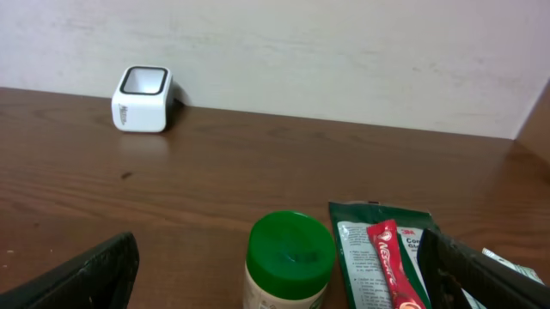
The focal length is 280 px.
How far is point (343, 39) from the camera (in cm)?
53.7
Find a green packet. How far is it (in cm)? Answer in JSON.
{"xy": [354, 215], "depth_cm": 35.4}
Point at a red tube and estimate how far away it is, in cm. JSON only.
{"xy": [382, 232], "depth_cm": 30.3}
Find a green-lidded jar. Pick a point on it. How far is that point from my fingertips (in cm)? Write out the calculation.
Where the fingertips would meet: pixel (271, 255), depth ≈ 9.5 cm
Green-lidded jar: pixel (290, 254), depth ≈ 19.9 cm
Forward = object depth - fingertip depth = 19.9 - 9.5 = 10.4 cm
Right of the fingertips ≈ 1.3 cm
Down from the fingertips ≈ 3.8 cm
Total distance = sqrt(forward^2 + right^2 + down^2) = sqrt(10.4^2 + 1.3^2 + 3.8^2) = 11.1 cm
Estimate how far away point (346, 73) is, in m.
0.569
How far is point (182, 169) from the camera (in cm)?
41.3
